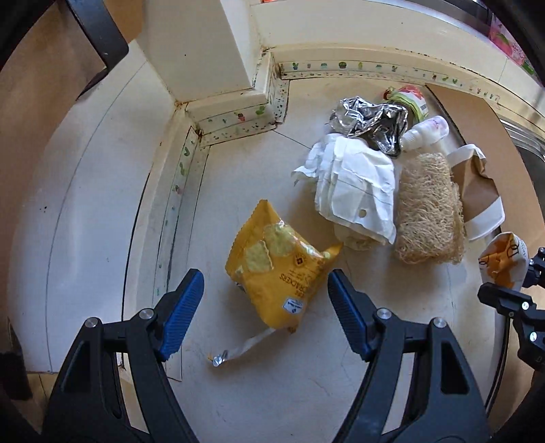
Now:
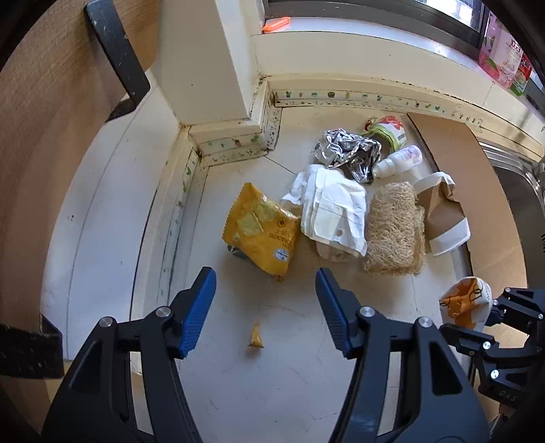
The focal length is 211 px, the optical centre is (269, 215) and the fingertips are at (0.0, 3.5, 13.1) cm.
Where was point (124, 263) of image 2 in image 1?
[110, 259]
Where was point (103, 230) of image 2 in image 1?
[82, 221]
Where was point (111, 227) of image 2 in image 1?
[93, 217]
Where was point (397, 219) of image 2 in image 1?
[435, 195]
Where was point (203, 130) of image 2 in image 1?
[201, 105]
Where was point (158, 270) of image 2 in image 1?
[152, 266]
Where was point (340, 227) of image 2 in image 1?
[363, 206]
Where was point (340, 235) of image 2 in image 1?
[364, 217]
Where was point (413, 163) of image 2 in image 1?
[439, 135]
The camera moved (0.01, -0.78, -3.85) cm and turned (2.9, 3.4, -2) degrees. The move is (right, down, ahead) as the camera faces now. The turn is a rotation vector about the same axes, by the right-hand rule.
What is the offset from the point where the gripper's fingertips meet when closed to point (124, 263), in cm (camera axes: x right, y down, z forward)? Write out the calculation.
Same point in image 1: (110, 259)
Lens distortion: too large to triangulate
Estimated depth ≈ 16.0 cm
Right of the camera ≈ -13.6 cm
Down from the camera ≈ 4.5 cm
From the fingertips = (right, down, depth) - fingertips = (-13.6, 4.5, 16.0) - (0.0, 3.5, 13.1) = (-13.6, 1.0, 2.9) cm
Would the fingertips close on that exact spot? no
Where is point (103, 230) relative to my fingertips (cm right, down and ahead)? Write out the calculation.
Same point in image 1: (82, 221)
Lens distortion: too large to triangulate
Estimated depth ≈ 13.9 cm
Right of the camera ≈ -14.2 cm
Down from the camera ≈ 1.3 cm
From the fingertips = (right, down, depth) - fingertips = (-14.2, 1.3, 13.9) - (0.0, 3.5, 13.1) = (-14.2, -2.2, 0.8) cm
Would the fingertips close on that exact spot? no
